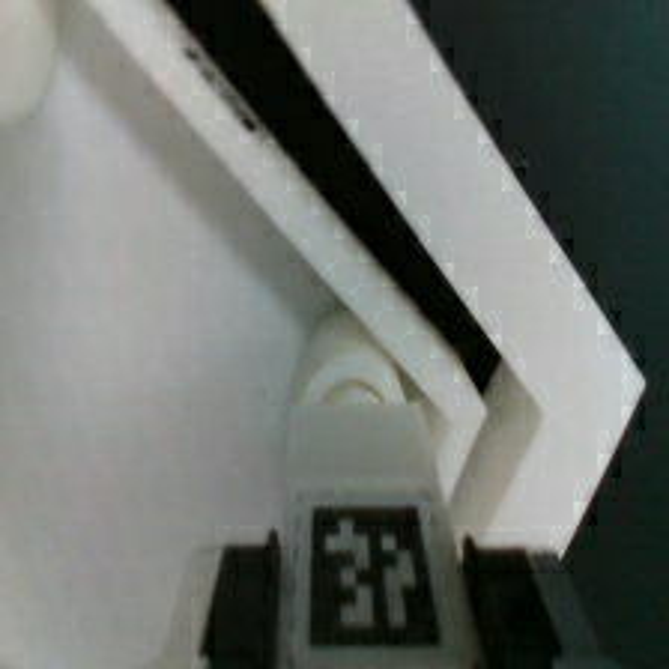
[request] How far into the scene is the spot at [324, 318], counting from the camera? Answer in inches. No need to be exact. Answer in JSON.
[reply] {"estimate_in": 6}
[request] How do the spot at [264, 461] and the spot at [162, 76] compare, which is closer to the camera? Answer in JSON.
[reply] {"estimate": "spot at [162, 76]"}
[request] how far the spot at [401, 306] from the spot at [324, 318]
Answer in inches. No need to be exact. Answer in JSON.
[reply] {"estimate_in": 1}
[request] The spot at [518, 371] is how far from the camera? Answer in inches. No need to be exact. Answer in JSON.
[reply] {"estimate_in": 5}
